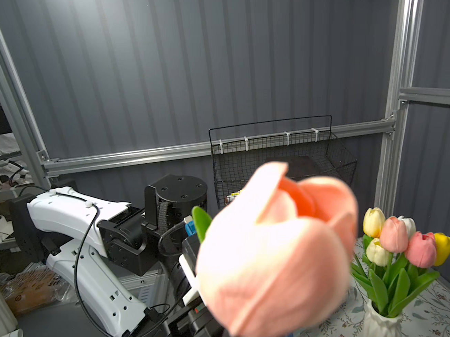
Identify the direction, left or right, in which the pink tulip located at (421, 253) must move to be horizontally centred in the picture.
1: right
2: left

2

right or left: to end up in the horizontal centre of the frame, which way does the coral-pink tulip located at (393, 239) move?
1: right
2: left

2

